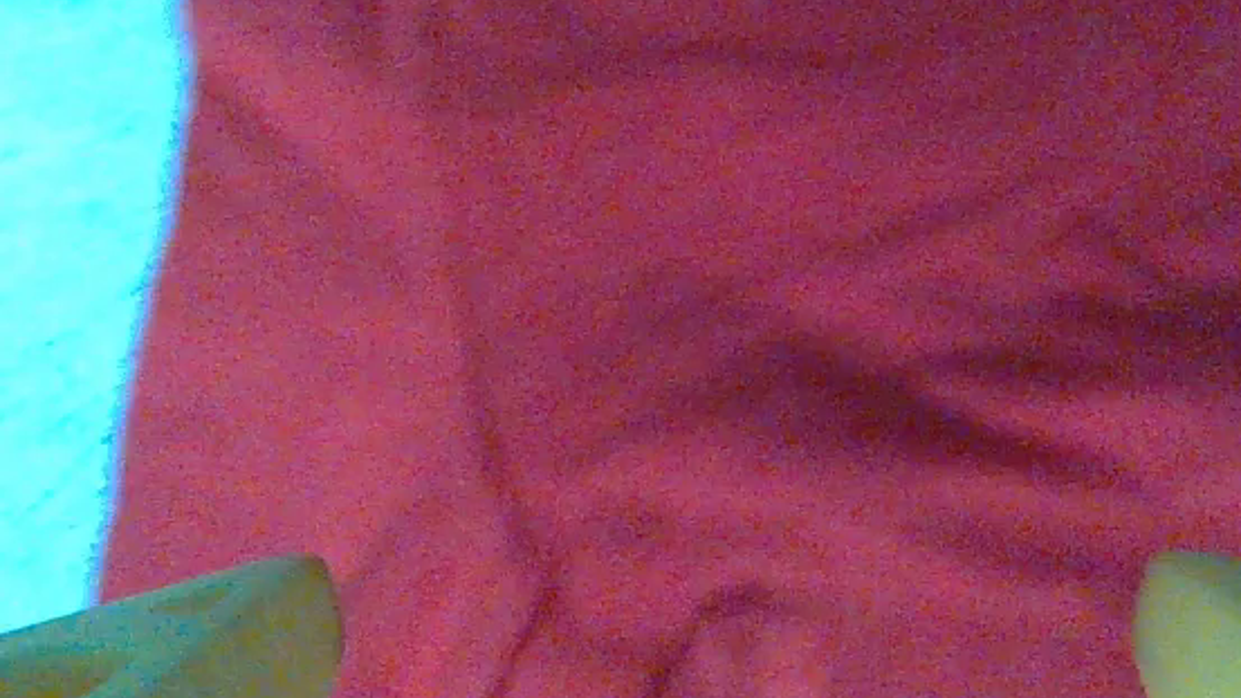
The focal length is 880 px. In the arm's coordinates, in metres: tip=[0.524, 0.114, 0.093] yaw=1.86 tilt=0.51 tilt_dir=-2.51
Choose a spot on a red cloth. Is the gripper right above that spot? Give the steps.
Red cloth: pixel (811, 196)
Going straight down, the gripper lands at: (810, 458)
Gap right in the picture ≈ 0.002 m
Gap up in the picture ≈ 0.051 m
Picture right, in the arm's axes = (cos(yaw), sin(yaw)) = (cos(1.86), sin(1.86)) = (-0.285, 0.958)
Picture up, in the arm's axes = (-sin(yaw), cos(yaw)) = (-0.958, -0.285)
Move = gap right × picture right + gap up × picture up = 0.002 × (-0.285, 0.958) + 0.051 × (-0.958, -0.285) = (-0.049, -0.013) m
Target = tip + move = (0.524, 0.114) + (-0.049, -0.013) = (0.475, 0.101) m
Distance to move = √((-0.049)² + (-0.013)²) = 0.051 m
Lined up (within 0.02 m)? 0.051 ≥ 0.02, so no
